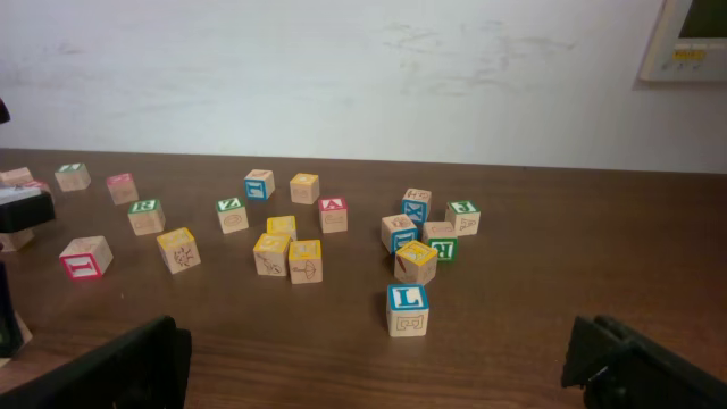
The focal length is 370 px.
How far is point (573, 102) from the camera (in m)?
0.551
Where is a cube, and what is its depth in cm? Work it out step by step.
Pixel: (303, 255)
Edge pixels: (304, 241), (306, 282)
Apparent size = √((306 - 304)² + (282 - 241)²) = 41 px
True size ≈ 4.0 cm
Distance from the camera = focal length · true size / apparent size = 370 · 4.0 / 41 = 36.1 cm
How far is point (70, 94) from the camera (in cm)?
63.1
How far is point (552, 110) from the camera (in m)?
0.561
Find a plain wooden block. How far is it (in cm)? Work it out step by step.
Pixel: (148, 219)
Edge pixels: (144, 201), (149, 233)
Apparent size = √((149 - 144)² + (233 - 201)²) = 32 px
True size ≈ 3.8 cm
Distance from the camera = focal length · true size / apparent size = 370 · 3.8 / 32 = 43.9 cm
